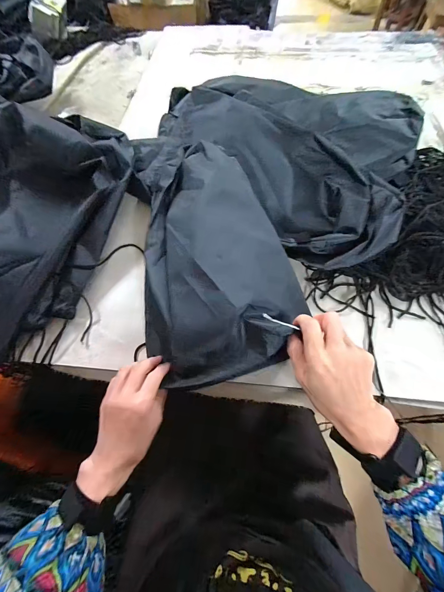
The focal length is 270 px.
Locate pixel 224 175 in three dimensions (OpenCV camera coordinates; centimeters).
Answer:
(0.4, -19.9, 44.4)

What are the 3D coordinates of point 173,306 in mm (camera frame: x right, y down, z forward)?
(-68, 14, 380)

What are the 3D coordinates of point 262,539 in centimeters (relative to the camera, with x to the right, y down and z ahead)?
(6.2, 37.0, 40.9)

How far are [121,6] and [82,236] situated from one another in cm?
204.8

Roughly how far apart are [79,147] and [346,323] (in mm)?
532

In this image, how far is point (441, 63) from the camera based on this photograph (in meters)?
0.748

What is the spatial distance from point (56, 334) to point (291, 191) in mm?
470

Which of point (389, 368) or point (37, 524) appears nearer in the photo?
point (37, 524)

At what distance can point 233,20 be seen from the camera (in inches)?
66.18

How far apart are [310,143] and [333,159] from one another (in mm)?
61

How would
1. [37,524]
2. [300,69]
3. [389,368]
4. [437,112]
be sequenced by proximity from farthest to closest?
[300,69], [437,112], [389,368], [37,524]

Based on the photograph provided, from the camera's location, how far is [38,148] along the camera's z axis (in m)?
0.472

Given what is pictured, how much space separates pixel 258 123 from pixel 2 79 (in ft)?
2.067

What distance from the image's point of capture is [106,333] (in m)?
0.430

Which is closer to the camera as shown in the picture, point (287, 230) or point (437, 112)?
point (287, 230)

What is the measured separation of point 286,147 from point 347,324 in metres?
0.357

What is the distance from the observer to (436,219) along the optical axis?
459 mm

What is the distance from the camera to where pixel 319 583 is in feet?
1.184

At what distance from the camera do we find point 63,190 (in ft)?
1.623

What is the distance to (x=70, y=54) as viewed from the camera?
0.868m

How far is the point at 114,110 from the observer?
0.761 meters

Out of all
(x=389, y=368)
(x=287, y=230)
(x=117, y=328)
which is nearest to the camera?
(x=389, y=368)

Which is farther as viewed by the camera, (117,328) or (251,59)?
(251,59)
